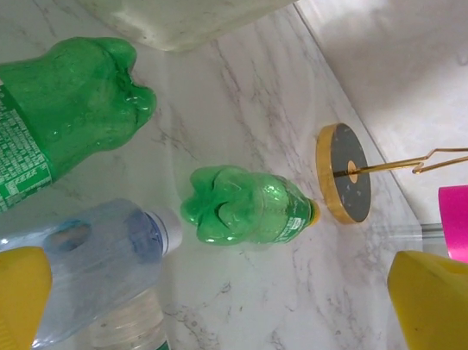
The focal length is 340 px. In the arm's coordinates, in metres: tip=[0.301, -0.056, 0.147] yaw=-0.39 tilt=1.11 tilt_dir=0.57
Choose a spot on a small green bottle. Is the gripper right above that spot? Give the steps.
Small green bottle: at (247, 206)
Going straight down, the gripper lands at: (64, 265)
Gap right in the image ≈ 0.122 m
Gap up in the image ≈ 0.043 m
Image right, in the arm's axes = (cos(yaw), sin(yaw)) = (cos(-0.39), sin(-0.39)) = (0.925, -0.380)
Image up, in the arm's axes = (-sin(yaw), cos(yaw)) = (0.380, 0.925)
Move = gap right * image right + gap up * image up = 0.122 * (0.925, -0.380) + 0.043 * (0.380, 0.925) = (0.129, -0.007) m
New position = tip + move = (0.301, -0.056) + (0.129, -0.007) = (0.430, -0.063) m
Distance to move = sqrt(0.129^2 + (-0.007)^2) = 0.129 m
Lined up (within 0.02 m)? 0.129 >= 0.02, so no
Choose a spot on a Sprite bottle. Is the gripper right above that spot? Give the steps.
Sprite bottle: at (28, 140)
Going straight down, the gripper lands at: (64, 265)
Gap right in the image ≈ -0.031 m
Gap up in the image ≈ 0.048 m
Image right, in the arm's axes = (cos(yaw), sin(yaw)) = (cos(-0.39), sin(-0.39)) = (0.925, -0.380)
Image up, in the arm's axes = (-sin(yaw), cos(yaw)) = (0.380, 0.925)
Move = gap right * image right + gap up * image up = -0.031 * (0.925, -0.380) + 0.048 * (0.380, 0.925) = (-0.010, 0.056) m
New position = tip + move = (0.301, -0.056) + (-0.010, 0.056) = (0.291, 0.000) m
Distance to move = sqrt((-0.010)^2 + 0.056^2) = 0.057 m
Lined up (within 0.02 m)? 0.057 >= 0.02, so no
